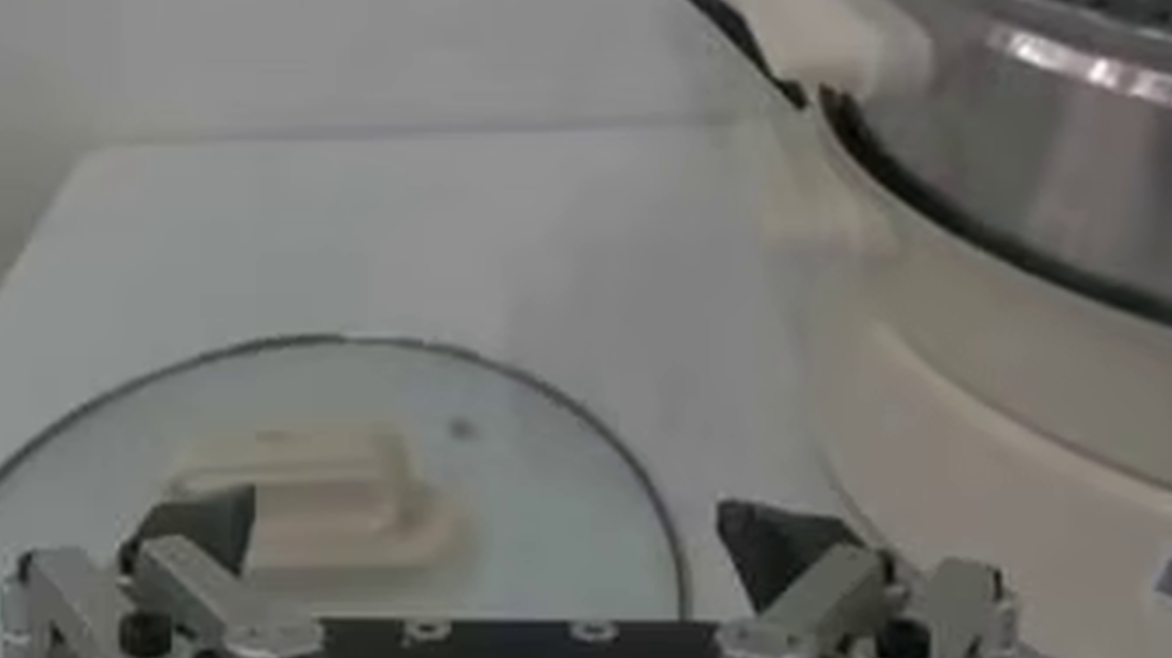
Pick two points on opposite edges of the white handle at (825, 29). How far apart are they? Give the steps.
Actual span ≈ 6.6 cm
Opposite edges: (735, 6), (928, 55)
Apparent span = √((928 - 735)² + (55 - 6)²) = 199 px
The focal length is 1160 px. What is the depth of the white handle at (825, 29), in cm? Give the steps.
Distance from the camera = focal length · actual span / apparent span = 1160 · 6.6 / 199 = 38.5 cm
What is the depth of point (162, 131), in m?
0.73
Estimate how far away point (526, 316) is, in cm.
56.7
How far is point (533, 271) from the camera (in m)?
0.60
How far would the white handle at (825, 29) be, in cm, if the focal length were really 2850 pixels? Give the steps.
Distance from the camera = focal length · actual span / apparent span = 2850 · 6.6 / 199 = 94.5 cm
